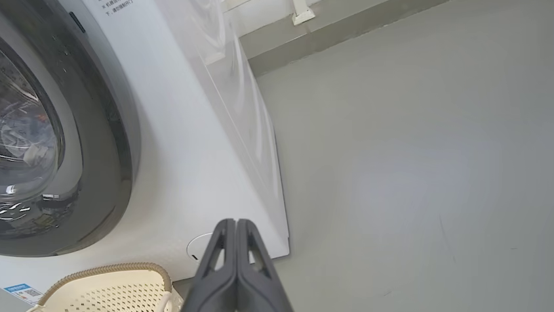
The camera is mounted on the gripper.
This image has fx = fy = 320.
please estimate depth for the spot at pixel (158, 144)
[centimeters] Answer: 36.5 cm.
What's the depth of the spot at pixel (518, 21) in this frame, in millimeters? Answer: 853 mm.
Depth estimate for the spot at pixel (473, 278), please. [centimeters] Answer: 44.1 cm.
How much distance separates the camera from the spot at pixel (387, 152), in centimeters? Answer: 66.6 cm.
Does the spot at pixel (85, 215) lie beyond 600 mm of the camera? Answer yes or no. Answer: No.
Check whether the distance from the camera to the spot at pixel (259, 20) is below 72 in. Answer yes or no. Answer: Yes.
